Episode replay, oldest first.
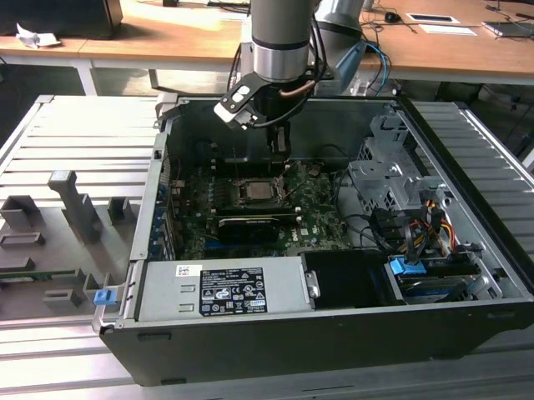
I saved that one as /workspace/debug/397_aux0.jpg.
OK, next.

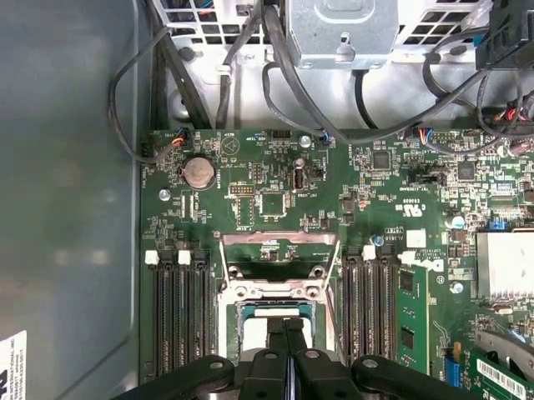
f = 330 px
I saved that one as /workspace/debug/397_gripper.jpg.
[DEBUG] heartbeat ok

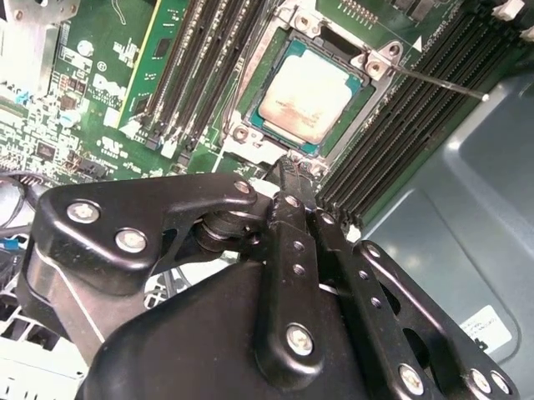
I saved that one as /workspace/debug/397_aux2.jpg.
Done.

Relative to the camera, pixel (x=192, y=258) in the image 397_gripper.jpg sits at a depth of 21.0 centimetres.
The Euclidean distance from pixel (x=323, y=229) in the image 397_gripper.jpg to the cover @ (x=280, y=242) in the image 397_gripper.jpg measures 3.0 centimetres.
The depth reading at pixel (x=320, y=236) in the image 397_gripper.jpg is 21.8 centimetres.
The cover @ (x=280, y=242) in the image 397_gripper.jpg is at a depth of 22.0 centimetres.
